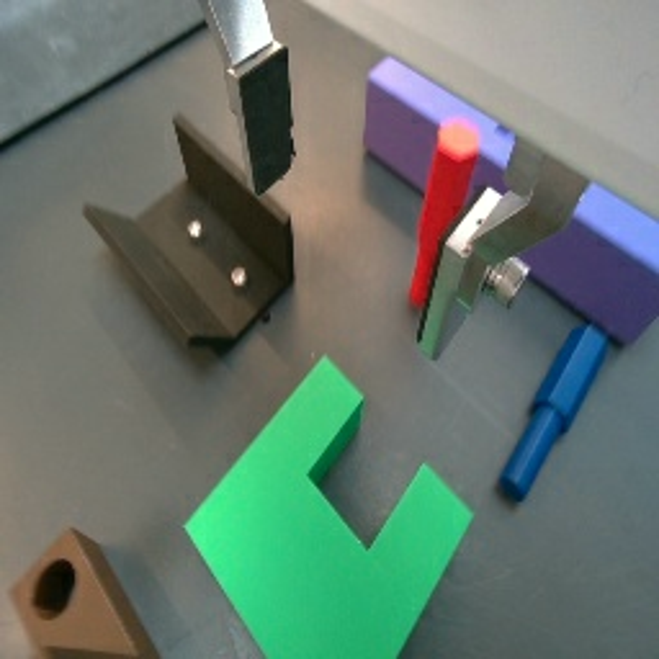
> Can you tell how far the fixture seen at x=196, y=245 is from the camera?
298 millimetres.
> Which one is more distant from the lens: the spot at pixel x=554, y=413 or the spot at pixel x=299, y=155?
The spot at pixel x=299, y=155.
> If I drew a straight line from the spot at pixel x=554, y=312 to the fixture seen at x=196, y=245, how long would it be?
261 millimetres.
> Need to know if the spot at pixel x=554, y=312 is further from the camera than the spot at pixel x=240, y=523.
Yes.
> Estimate how far from the lens the spot at pixel x=135, y=96 is.
389 millimetres.
